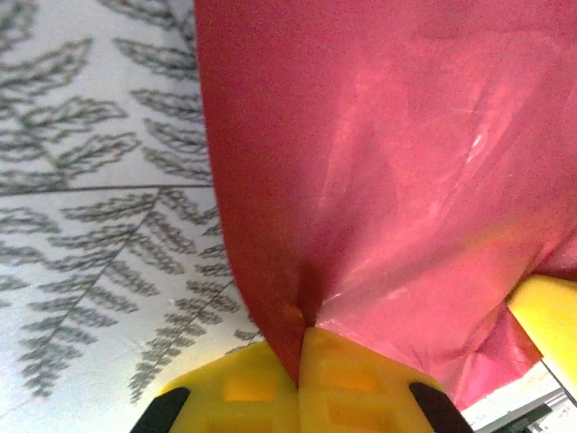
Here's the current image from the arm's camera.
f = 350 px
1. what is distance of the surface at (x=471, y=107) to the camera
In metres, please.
0.077 metres
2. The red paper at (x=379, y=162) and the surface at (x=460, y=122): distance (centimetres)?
2.3 centimetres
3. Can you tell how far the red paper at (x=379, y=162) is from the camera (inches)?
2.8 inches
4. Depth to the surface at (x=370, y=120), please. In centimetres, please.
6.5 centimetres
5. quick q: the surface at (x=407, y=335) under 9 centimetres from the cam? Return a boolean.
false
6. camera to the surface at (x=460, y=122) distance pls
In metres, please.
0.078 metres
